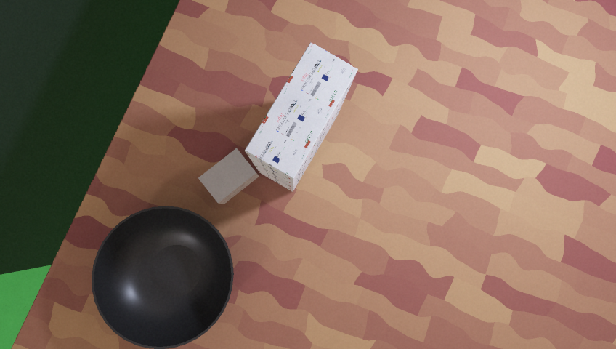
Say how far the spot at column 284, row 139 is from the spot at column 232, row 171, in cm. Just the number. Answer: 17.3
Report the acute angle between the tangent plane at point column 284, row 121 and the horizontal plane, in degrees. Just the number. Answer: 0
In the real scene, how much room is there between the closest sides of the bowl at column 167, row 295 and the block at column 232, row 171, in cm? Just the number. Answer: 2.8
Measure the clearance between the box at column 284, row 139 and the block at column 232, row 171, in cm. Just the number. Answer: 0.4
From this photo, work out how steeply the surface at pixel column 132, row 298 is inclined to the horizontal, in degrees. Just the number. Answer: 43
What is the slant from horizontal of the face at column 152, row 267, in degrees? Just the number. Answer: 1
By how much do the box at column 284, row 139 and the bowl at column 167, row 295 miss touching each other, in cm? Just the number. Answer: 9.7
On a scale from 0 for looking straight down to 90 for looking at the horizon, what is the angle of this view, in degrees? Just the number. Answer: 7
